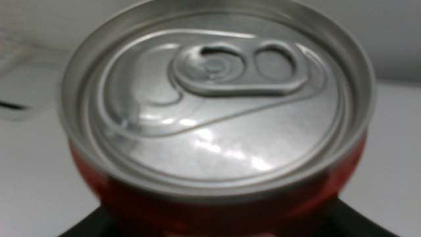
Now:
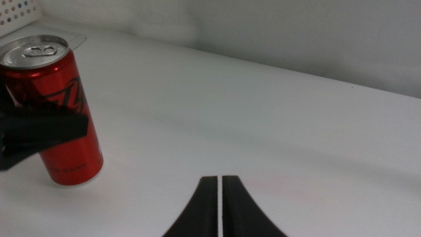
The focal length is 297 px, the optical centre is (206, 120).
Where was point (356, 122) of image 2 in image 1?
out of view
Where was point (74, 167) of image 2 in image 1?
out of view
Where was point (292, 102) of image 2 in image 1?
[381, 140]
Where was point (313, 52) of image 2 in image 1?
[399, 47]
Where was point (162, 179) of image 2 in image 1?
out of view
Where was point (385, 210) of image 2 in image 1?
out of view
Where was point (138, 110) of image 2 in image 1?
hidden
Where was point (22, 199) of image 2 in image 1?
out of view
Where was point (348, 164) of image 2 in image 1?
out of view
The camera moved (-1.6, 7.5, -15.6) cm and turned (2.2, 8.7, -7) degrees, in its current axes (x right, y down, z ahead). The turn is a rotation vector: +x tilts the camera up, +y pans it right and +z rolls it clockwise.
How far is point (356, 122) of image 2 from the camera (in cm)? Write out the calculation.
Same point in image 1: out of view, so can't triangulate
Depth by eye ≈ 42.5 cm
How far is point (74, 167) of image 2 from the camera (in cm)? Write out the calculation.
Same point in image 1: out of view, so can't triangulate
Depth by eye ≈ 30.2 cm
